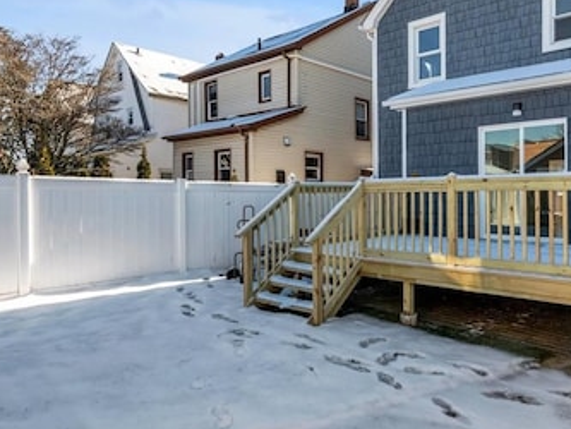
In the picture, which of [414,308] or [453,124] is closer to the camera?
[414,308]

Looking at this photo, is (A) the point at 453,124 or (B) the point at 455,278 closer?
(B) the point at 455,278

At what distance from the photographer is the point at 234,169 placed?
635 inches

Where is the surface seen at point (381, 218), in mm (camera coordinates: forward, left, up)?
(6482, -1347, -57)

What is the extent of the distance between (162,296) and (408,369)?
15.4ft

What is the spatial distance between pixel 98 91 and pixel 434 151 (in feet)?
43.7

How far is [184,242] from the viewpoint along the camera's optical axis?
32.9 ft

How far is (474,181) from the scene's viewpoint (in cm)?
517

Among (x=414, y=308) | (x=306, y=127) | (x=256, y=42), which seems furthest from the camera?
(x=256, y=42)

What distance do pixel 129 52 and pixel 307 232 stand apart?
19868mm

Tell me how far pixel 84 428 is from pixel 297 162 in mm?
12907

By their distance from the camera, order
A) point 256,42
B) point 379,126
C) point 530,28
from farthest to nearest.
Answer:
point 256,42, point 379,126, point 530,28

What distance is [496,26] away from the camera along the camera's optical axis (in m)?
8.64

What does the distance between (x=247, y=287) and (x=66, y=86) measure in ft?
43.5

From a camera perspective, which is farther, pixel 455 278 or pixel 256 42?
pixel 256 42

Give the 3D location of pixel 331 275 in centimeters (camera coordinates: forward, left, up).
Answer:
(641, -66, -81)

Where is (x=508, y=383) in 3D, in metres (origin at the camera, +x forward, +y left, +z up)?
(4.12, -2.02, -1.52)

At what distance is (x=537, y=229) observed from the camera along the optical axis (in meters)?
4.64

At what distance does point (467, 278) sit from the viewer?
5317 mm

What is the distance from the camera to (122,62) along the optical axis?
24.2 meters

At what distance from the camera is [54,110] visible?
17.2 m

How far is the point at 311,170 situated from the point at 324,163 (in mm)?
545

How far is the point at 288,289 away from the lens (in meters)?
7.03
